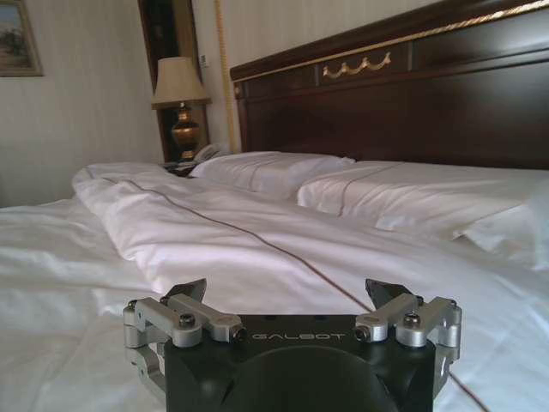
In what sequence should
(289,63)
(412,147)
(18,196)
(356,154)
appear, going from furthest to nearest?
(18,196) > (289,63) > (356,154) > (412,147)

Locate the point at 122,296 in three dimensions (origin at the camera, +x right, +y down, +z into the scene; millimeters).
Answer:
(-255, 151, 576)

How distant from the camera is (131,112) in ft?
11.264

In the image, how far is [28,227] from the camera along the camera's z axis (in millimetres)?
1011

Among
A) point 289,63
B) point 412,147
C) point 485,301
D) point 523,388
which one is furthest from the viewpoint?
point 289,63

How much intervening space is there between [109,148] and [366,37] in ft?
9.431

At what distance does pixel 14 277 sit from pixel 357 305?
2.219 ft

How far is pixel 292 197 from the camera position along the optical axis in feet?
4.177

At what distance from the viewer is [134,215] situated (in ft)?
2.348

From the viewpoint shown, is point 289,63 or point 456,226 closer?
point 456,226

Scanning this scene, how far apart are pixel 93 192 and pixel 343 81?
3.579ft

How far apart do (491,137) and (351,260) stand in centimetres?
90.7

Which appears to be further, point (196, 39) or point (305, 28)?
point (196, 39)

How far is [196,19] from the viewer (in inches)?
96.49

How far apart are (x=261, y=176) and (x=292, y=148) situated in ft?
1.527

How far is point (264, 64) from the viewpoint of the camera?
6.009 ft

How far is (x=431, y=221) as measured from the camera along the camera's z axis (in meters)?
0.797

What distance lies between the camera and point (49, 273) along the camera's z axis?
685 millimetres

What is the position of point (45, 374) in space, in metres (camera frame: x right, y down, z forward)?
(-0.266, 0.197, 0.396)

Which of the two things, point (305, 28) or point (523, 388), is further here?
point (305, 28)

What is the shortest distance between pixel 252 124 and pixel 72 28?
7.263 ft

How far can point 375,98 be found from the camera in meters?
1.356

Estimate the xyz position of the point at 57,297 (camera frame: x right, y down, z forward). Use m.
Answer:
(-0.374, 0.156, 0.589)
